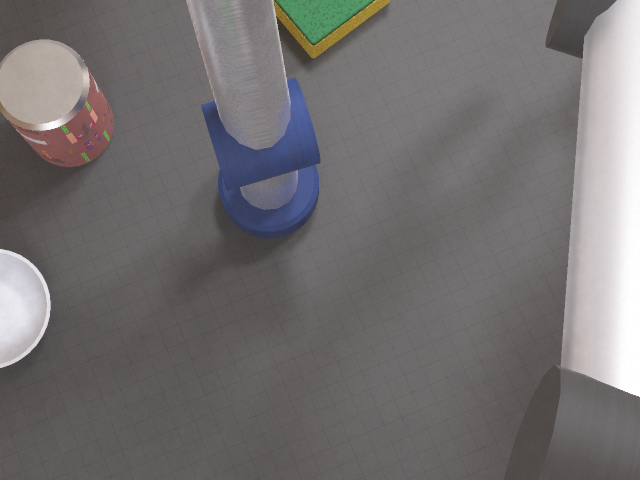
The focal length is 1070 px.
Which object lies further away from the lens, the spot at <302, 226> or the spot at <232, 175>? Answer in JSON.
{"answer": "spot at <302, 226>"}
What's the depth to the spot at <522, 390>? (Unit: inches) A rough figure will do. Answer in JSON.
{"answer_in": 35}
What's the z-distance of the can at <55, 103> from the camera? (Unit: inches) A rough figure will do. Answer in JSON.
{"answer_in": 32}
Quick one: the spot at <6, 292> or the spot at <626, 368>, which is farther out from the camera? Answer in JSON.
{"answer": "spot at <6, 292>"}
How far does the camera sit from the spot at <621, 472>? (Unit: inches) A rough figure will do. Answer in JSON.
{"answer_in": 16}
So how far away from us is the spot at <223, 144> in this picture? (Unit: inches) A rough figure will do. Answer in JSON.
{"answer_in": 29}
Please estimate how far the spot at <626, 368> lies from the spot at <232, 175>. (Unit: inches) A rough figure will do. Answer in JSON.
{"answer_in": 14}
